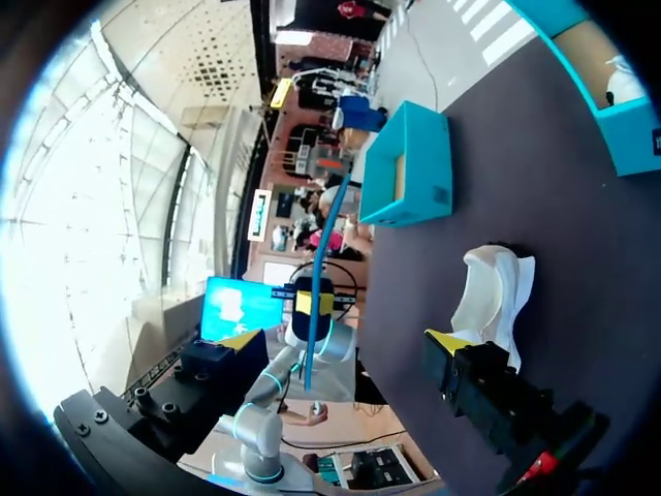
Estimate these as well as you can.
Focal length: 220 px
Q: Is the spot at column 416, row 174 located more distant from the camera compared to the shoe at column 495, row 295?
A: Yes
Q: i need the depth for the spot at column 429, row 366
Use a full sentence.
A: As far as I can tell, the spot at column 429, row 366 is 9.7cm from the camera.
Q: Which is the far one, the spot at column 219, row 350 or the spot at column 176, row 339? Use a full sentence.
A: Looking at the spot at column 219, row 350 and the spot at column 176, row 339, the one further back is the spot at column 176, row 339.
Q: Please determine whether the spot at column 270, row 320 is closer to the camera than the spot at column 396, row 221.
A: No
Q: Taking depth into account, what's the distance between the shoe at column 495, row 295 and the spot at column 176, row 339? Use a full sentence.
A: Measured point to point, the shoe at column 495, row 295 and the spot at column 176, row 339 are 669.0cm apart.
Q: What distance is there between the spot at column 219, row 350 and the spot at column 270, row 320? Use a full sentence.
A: Measured point to point, the spot at column 219, row 350 and the spot at column 270, row 320 are 159.9cm apart.
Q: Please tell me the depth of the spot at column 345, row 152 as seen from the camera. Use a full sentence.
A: In camera coordinates, the spot at column 345, row 152 has a depth of 478.0cm.
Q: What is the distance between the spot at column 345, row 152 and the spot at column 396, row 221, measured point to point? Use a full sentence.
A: The spot at column 345, row 152 and the spot at column 396, row 221 sit about 471.3cm from each other.
